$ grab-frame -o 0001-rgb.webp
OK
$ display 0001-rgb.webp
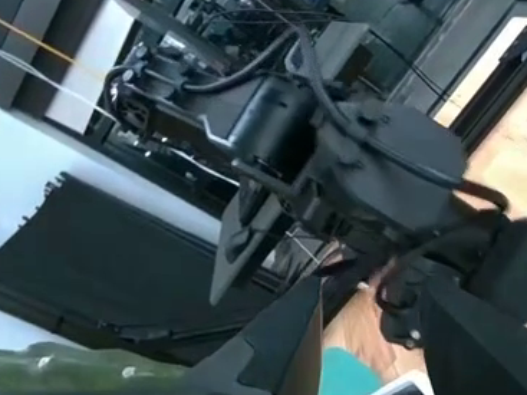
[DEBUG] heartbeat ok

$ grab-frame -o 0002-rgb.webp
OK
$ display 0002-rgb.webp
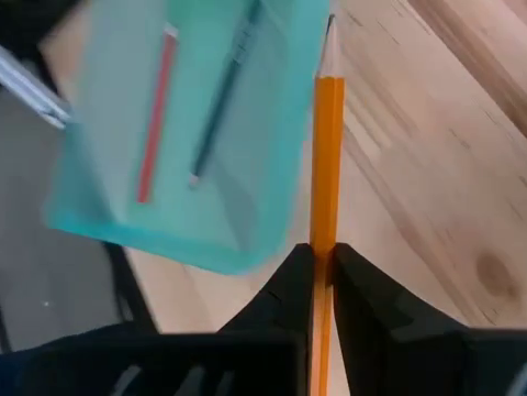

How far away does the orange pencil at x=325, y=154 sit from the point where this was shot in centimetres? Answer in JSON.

{"value_cm": 9}

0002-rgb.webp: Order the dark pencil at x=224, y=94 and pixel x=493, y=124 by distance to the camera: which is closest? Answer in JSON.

{"value": "pixel x=493, y=124"}

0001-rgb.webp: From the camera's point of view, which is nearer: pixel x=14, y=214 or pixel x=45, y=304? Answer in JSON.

{"value": "pixel x=45, y=304"}

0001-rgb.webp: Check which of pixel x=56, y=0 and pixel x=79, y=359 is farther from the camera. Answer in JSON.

{"value": "pixel x=56, y=0"}

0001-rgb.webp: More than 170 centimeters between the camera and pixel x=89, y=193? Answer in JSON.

{"value": true}

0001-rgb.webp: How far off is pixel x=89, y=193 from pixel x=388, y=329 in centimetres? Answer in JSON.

{"value_cm": 366}

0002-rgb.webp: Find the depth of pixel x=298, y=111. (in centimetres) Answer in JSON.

{"value_cm": 28}

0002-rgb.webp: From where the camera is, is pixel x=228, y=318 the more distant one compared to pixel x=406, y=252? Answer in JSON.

{"value": true}

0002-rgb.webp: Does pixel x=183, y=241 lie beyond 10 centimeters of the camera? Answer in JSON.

{"value": true}

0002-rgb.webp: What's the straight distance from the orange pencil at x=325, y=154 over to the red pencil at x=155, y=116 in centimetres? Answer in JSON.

{"value_cm": 28}

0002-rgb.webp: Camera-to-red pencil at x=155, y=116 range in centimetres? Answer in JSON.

{"value_cm": 34}

